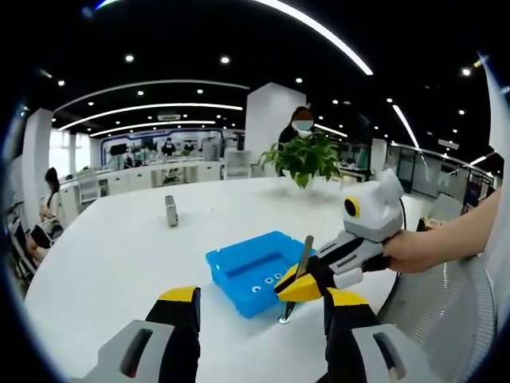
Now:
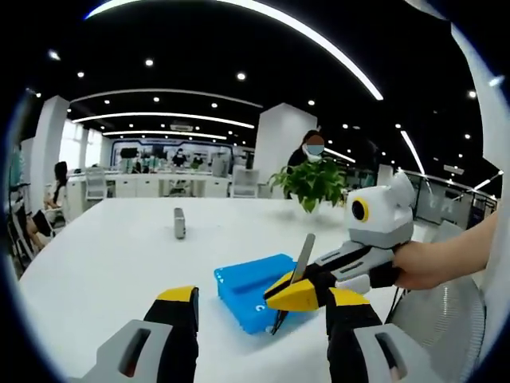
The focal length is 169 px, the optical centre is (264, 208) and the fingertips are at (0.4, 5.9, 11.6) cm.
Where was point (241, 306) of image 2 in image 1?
[236, 290]
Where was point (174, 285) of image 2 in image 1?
[175, 282]
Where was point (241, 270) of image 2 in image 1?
[235, 252]
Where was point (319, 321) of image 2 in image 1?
[317, 302]
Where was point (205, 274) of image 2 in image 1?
[201, 258]
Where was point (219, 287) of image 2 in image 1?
[213, 272]
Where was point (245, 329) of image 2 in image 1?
[243, 313]
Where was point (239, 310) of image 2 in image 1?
[235, 294]
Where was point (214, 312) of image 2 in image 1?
[210, 297]
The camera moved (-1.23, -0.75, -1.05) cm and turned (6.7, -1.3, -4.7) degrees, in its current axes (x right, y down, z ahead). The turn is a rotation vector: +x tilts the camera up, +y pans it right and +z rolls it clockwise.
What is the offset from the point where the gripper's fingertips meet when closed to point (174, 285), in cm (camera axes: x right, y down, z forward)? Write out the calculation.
In image 1: (175, 282)
Lens distortion: too large to triangulate
Depth ≈ 26.6 cm
Right of the camera ≈ -17.2 cm
Down from the camera ≈ 14.8 cm
From the fingertips = (right, down, depth) - fingertips = (-17.2, 14.8, 26.6) - (0.4, 5.9, 11.6) = (-17.6, 8.9, 15.0) cm
Between the fingers? no
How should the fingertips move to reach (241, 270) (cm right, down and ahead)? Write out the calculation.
In image 1: (235, 252)
Lens distortion: small
With the camera's turn undone = (235, 252) rotated by (-6.7, 1.3, 4.7) degrees = (233, 271)
Parallax in x = 233 - 241 = -8 px, too small to triangulate
Depth ≈ 29.2 cm
Right of the camera ≈ -4.2 cm
Down from the camera ≈ 11.5 cm
From the fingertips = (right, down, depth) - fingertips = (-4.2, 11.5, 29.2) - (0.4, 5.9, 11.6) = (-4.6, 5.6, 17.6) cm
Between the fingers? no
